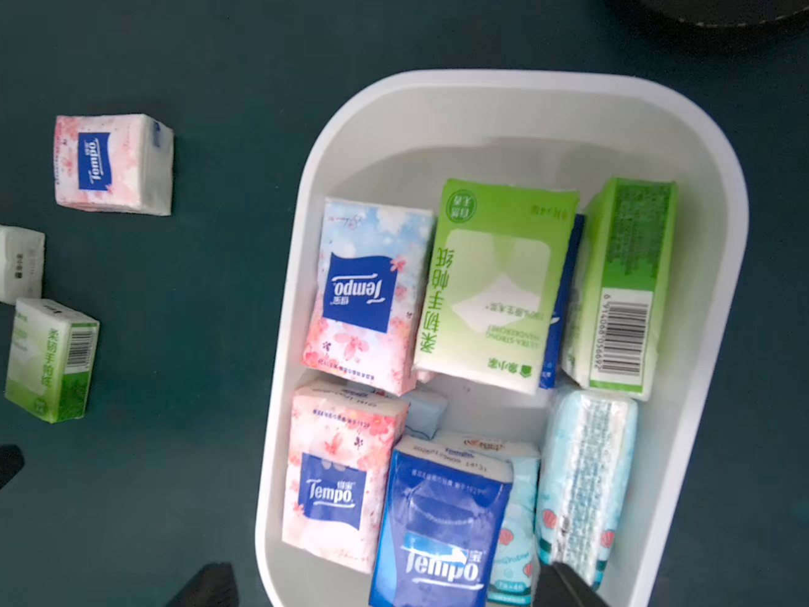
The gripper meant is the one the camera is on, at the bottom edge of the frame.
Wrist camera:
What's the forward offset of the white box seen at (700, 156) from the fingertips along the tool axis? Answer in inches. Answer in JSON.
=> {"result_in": 3.7}
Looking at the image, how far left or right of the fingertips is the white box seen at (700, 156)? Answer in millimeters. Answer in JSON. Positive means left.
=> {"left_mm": -106}
